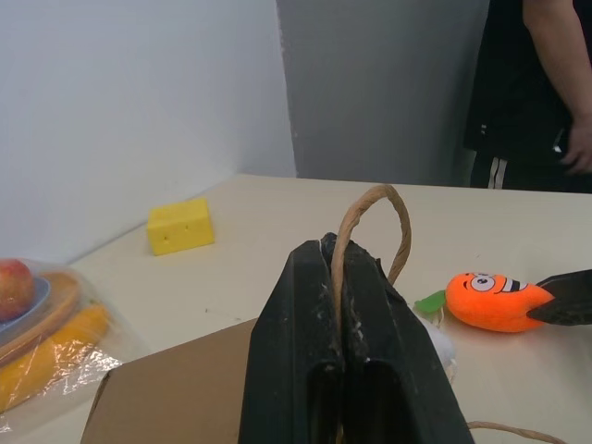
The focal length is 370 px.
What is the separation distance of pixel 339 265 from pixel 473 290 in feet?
1.100

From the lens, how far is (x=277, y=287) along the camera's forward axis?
0.238ft

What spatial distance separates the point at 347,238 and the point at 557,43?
996mm

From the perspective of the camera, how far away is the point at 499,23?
2.835 feet

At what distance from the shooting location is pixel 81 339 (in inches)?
15.48

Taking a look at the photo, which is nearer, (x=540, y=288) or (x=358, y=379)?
(x=358, y=379)

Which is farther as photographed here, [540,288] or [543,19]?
[543,19]

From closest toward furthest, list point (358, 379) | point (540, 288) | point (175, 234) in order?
point (358, 379) < point (540, 288) < point (175, 234)

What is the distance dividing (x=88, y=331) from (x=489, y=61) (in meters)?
1.000

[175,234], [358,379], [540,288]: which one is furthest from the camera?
[175,234]

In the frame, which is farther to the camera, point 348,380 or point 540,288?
point 540,288

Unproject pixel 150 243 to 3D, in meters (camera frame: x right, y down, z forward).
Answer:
(-0.268, 0.040, 0.648)

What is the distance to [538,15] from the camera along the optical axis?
807 mm

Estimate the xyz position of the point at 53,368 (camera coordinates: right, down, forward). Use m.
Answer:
(-0.249, 0.149, 0.359)

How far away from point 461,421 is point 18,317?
51.7cm

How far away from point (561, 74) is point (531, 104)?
8.2 cm

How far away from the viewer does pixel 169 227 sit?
24.75 inches

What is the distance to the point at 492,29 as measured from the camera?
2.873 feet

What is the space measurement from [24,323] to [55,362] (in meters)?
0.057

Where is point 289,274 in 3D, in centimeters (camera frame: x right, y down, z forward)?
(-0.2, 1.1, 7.4)

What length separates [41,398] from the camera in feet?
1.134

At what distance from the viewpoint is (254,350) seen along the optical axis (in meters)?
0.062

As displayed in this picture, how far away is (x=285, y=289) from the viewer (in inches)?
2.77
